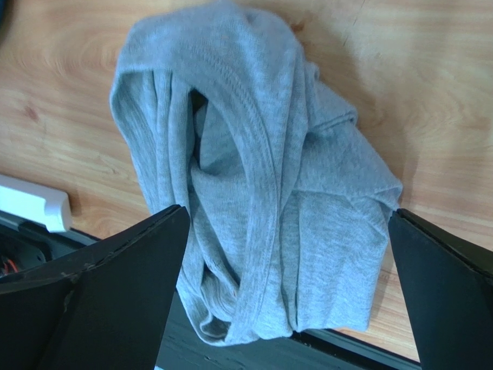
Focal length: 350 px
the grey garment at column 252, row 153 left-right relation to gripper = left
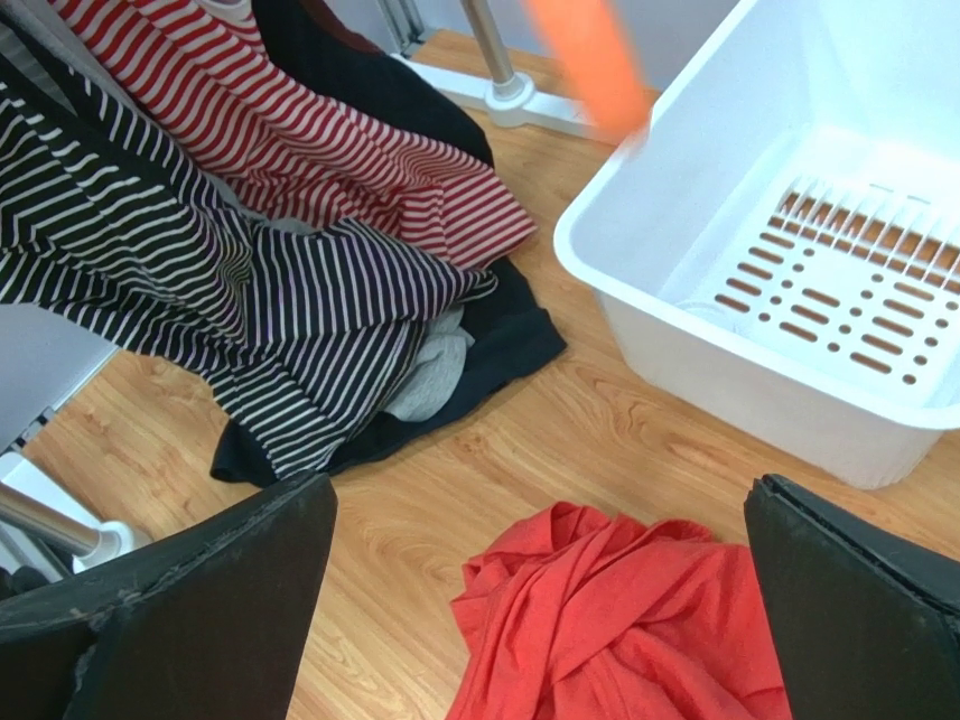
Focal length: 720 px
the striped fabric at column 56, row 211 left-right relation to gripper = left
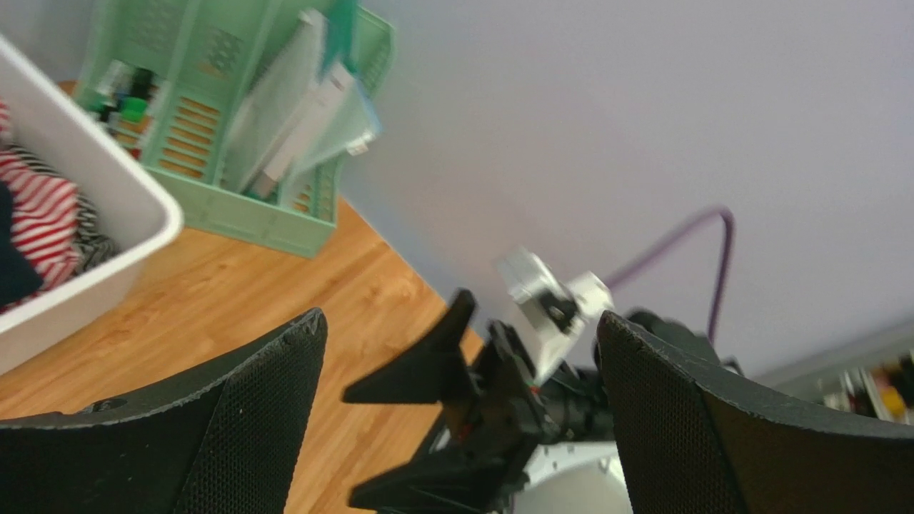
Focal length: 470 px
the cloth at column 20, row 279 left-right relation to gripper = left
